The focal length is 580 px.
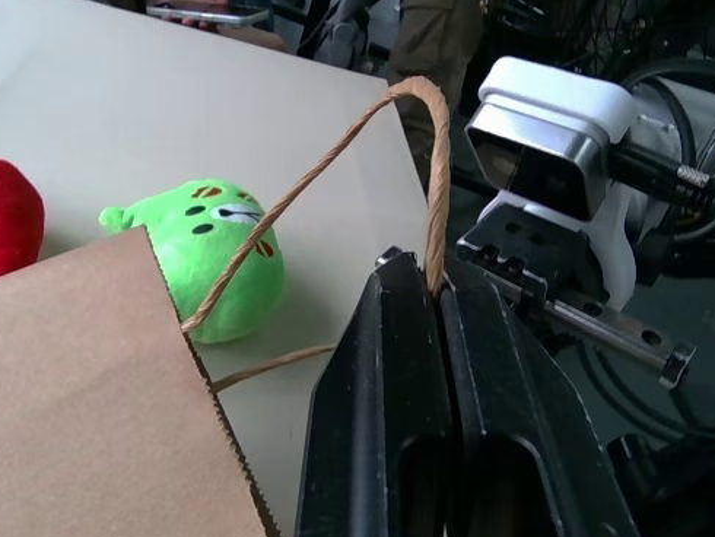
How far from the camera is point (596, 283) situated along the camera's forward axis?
221 millimetres

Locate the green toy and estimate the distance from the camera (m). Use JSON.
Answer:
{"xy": [212, 256], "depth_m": 0.270}

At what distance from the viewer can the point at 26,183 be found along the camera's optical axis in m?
0.288

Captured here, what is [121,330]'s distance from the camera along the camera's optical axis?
0.133 metres

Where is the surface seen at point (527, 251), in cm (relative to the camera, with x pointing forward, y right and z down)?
(20.1, 6.0, -0.6)

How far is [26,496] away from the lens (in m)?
0.108

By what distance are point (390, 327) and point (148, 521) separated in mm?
64

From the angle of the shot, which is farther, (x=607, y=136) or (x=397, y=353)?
(x=607, y=136)

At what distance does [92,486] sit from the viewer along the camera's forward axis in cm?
10.9

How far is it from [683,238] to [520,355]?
9.44 inches

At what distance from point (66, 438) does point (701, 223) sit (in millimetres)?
269

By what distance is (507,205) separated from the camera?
225 mm

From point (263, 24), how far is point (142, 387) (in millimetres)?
865

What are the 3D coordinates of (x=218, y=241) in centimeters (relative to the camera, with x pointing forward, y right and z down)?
(27.4, -6.6, -1.3)

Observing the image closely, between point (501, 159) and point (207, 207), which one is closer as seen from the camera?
point (501, 159)

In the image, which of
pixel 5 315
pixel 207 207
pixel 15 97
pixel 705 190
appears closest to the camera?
pixel 5 315

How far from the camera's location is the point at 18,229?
268 millimetres

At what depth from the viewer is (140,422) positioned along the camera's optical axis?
0.117 metres
